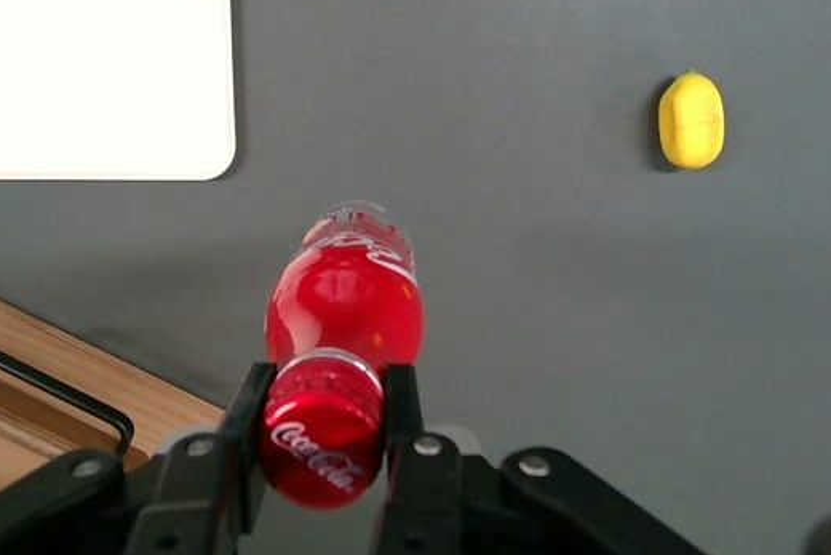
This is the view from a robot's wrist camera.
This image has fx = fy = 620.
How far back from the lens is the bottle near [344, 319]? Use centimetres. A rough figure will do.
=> Close to 17 cm.
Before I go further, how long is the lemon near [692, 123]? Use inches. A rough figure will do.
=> Around 3 in long.
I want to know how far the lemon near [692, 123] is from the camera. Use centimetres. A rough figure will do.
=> It's roughly 54 cm from the lens.
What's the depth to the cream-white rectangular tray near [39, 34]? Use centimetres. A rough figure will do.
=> The depth is 58 cm.
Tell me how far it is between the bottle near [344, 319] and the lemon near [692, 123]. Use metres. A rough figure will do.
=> Roughly 0.48 m in a straight line.
